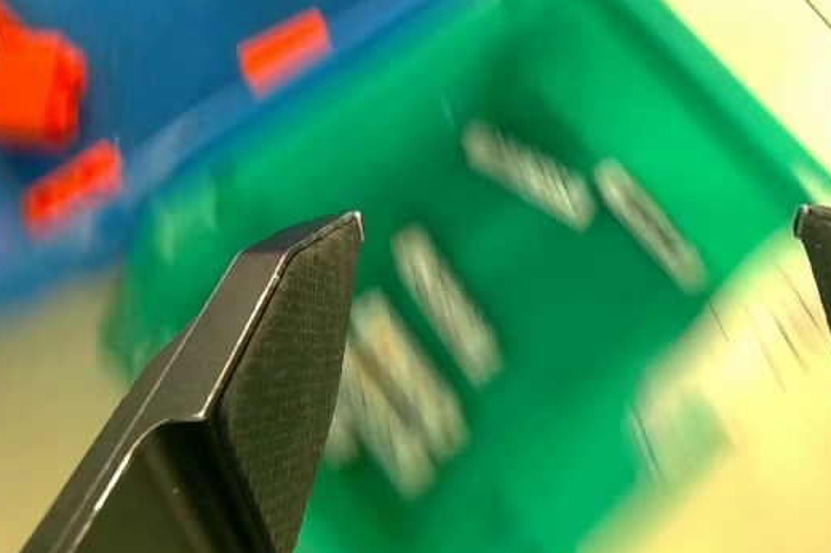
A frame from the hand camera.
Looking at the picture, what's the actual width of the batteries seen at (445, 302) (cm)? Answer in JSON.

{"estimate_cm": 1.5}

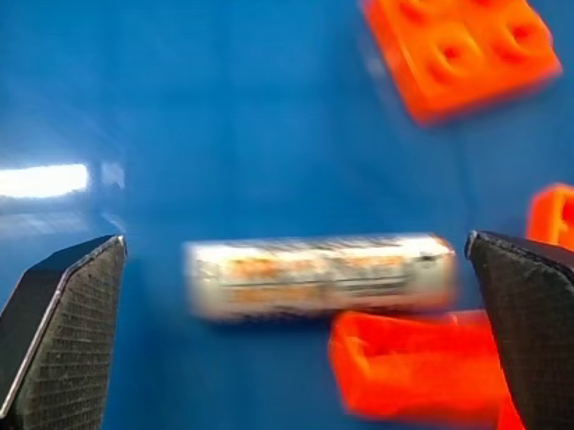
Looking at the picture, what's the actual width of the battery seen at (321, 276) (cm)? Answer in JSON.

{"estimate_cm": 1.5}

